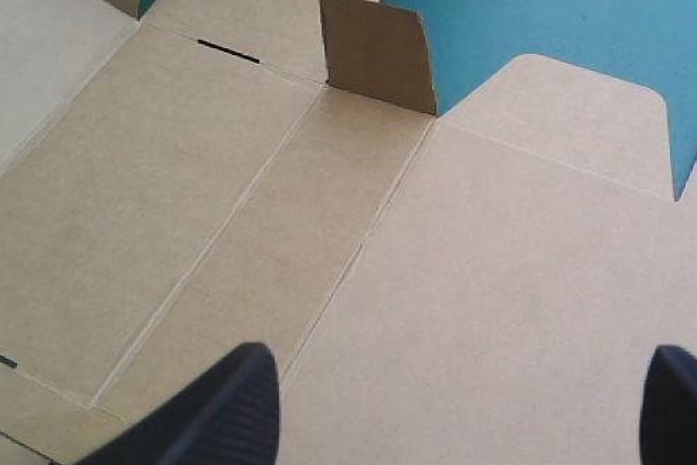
hmm, the lid seen at (x=537, y=284)... left of my hand or right? Reply in plain English.
Answer:
In the photo, the lid seen at (x=537, y=284) is found to the right of the gripper.
How much does the wrist need to advance for the fingertips to be even with the lid seen at (x=537, y=284)? Reply in plain English.
Answer:
The approach depth from the fingertips to the lid seen at (x=537, y=284) is about 308 mm.
